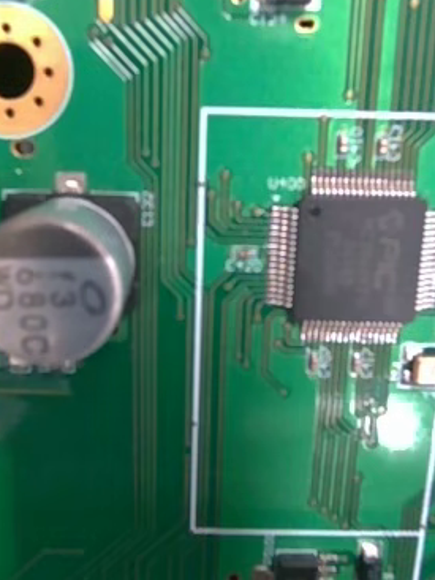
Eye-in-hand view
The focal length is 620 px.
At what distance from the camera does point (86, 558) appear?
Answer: roughly 0.056 m
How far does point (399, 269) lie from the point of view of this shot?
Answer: roughly 0.049 m
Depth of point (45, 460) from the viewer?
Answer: roughly 0.053 m
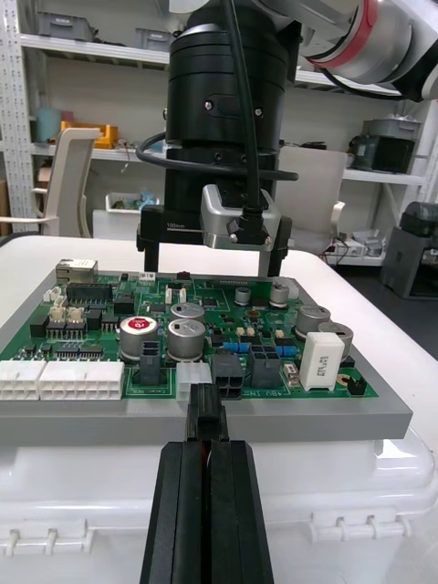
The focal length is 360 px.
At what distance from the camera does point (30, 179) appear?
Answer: roughly 2.327 m
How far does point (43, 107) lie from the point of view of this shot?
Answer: roughly 2.524 m
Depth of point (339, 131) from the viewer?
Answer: roughly 2.856 m
